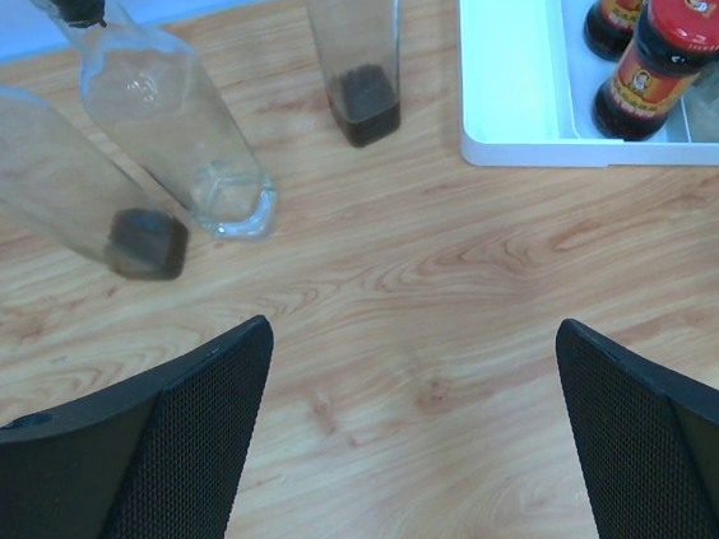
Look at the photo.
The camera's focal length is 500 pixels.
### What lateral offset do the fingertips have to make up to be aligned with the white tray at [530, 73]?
right by 111 mm

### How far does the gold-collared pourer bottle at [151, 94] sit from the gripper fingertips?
202 mm

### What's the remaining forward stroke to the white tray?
379 mm

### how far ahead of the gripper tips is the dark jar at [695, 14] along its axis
270 mm

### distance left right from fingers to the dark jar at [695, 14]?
right by 191 mm

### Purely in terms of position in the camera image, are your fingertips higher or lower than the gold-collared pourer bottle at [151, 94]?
lower

